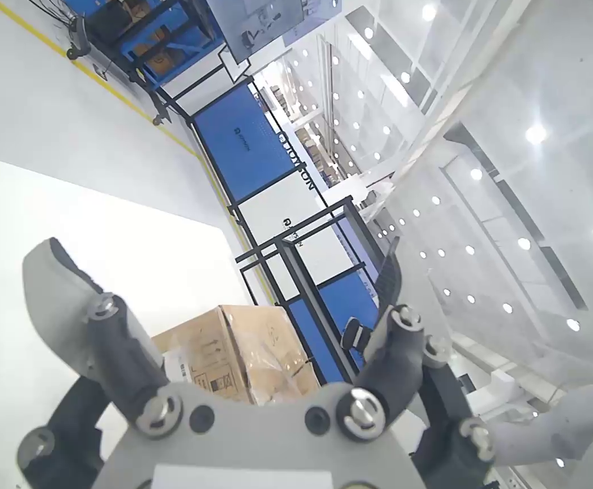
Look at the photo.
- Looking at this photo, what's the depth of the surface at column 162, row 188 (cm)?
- The camera sees the surface at column 162, row 188 at a depth of 207.8 centimeters.
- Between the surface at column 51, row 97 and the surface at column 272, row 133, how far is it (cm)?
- The surface at column 272, row 133 and the surface at column 51, row 97 sit about 243.8 centimeters from each other.
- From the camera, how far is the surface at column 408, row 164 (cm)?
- Along the camera's viewing axis, the surface at column 408, row 164 is 511.8 centimeters out.
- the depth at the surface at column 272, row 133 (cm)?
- Relative to the camera, the surface at column 272, row 133 sits at a depth of 337.7 centimeters.
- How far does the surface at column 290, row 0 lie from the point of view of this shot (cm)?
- From the lens, the surface at column 290, row 0 is about 215.4 centimeters away.
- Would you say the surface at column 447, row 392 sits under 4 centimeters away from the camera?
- No
